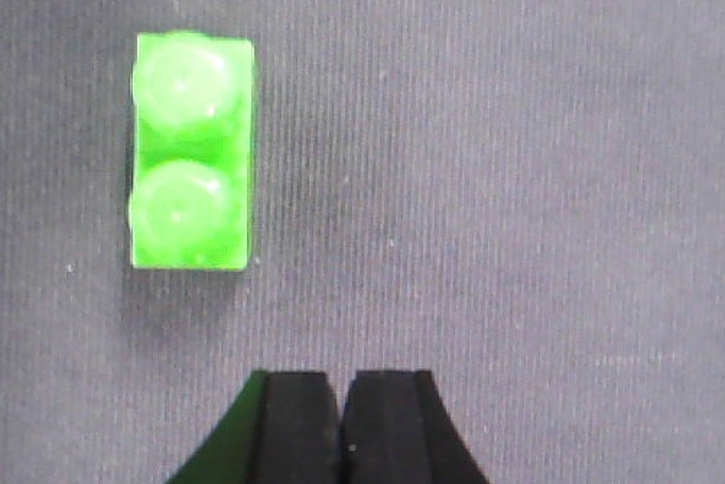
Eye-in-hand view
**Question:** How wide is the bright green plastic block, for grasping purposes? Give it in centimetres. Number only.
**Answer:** 3.1

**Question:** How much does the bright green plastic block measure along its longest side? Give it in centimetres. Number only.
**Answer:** 6.1

